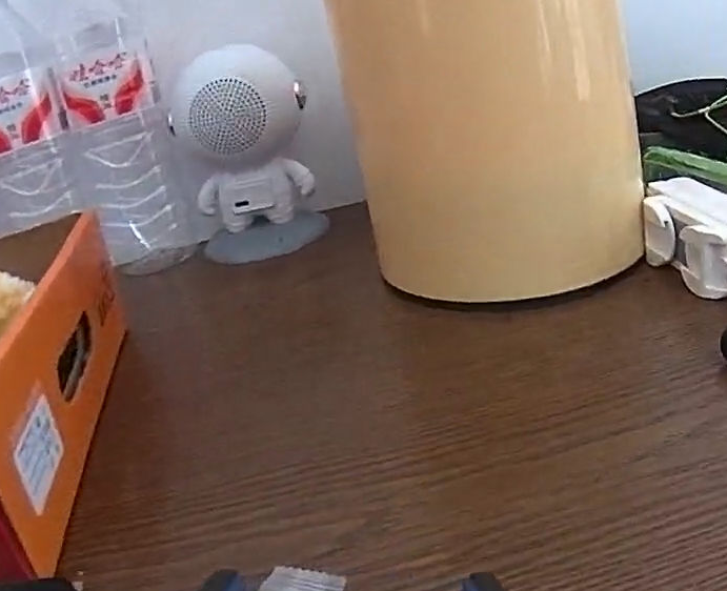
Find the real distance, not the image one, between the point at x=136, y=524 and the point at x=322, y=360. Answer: 11.8 cm
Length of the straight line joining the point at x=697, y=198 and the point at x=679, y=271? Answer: 3.9 cm
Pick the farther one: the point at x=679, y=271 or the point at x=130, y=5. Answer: the point at x=130, y=5
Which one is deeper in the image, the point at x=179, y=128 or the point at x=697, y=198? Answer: the point at x=179, y=128
